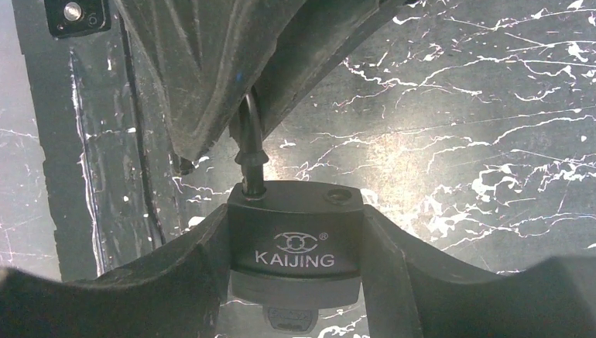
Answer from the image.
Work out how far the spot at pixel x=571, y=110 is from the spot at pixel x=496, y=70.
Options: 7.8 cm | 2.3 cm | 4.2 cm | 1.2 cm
7.8 cm
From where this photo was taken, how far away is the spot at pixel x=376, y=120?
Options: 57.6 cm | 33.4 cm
33.4 cm
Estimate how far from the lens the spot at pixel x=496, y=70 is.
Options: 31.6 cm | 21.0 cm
31.6 cm
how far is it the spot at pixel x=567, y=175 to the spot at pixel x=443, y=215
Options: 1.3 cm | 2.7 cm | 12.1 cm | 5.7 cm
12.1 cm
